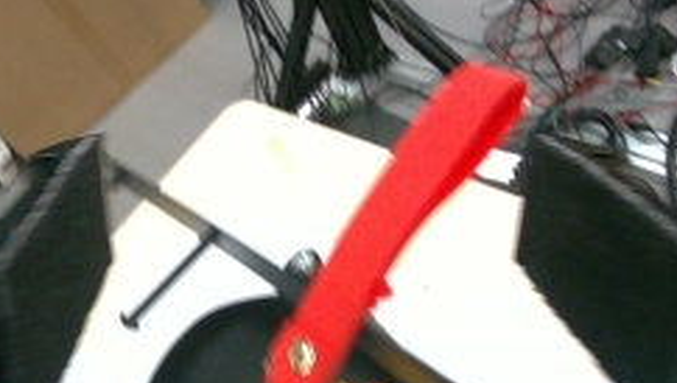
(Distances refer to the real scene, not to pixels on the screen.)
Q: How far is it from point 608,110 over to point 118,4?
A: around 52.5 inches
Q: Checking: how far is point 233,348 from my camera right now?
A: around 15.6 inches
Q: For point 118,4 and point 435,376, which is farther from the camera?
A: point 118,4
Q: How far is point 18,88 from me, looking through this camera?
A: around 64.1 inches
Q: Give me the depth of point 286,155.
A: around 19.7 inches
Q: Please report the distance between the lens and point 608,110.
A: around 47.0 inches
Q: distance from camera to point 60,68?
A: around 66.5 inches
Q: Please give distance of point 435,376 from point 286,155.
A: around 14.5 inches
